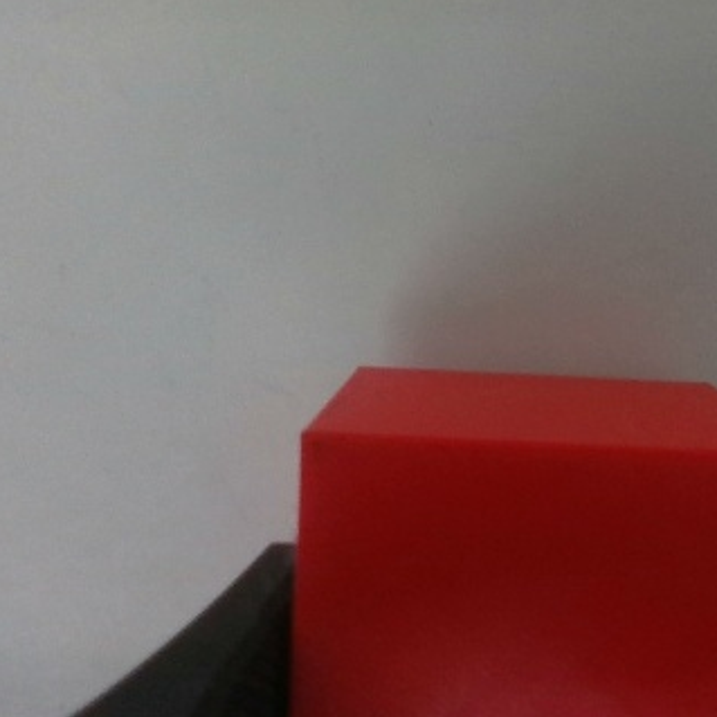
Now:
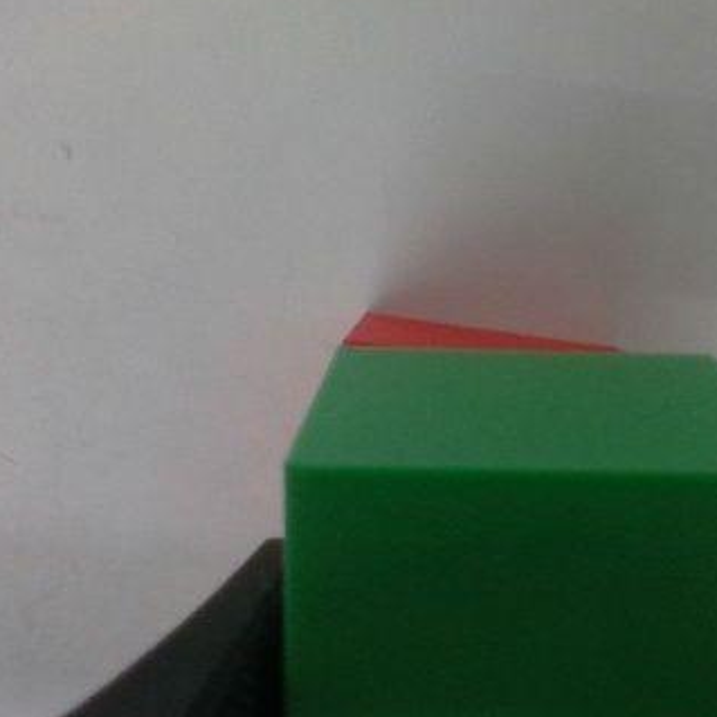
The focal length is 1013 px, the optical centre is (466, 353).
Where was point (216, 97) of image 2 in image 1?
[89, 77]
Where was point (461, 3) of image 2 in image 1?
out of view
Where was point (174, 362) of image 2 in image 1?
[82, 431]
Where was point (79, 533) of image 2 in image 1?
out of view
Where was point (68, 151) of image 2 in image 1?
out of view
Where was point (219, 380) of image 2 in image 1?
[143, 448]
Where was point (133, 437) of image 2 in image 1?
[44, 532]
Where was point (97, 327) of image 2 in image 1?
out of view
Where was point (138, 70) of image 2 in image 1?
out of view
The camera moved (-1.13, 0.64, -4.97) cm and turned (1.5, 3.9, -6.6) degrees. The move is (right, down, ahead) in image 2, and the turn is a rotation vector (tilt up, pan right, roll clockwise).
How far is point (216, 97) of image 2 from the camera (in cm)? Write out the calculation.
Match in image 1: (89, 77)
Lens distortion: small
With the camera's turn undone = (89, 77) rotated by (-1.5, -3.9, 6.6) degrees = (45, 52)
Parallax in x = 45 - 216 = -171 px
Pixels from centre = 45 - 466 = -421 px
Depth = (focal length × move right - pixels from centre × move ahead) / parallax = (1013 × (-1.13) - (-421) × (-4.97)) / (-171) = (-1144.69 - 2092.37) / (-171) = -3237.06 / (-171) = 18.9 cm
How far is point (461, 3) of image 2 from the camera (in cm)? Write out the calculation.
Match in image 1: out of view, so can't triangulate
Depth by eye ≈ 19.3 cm
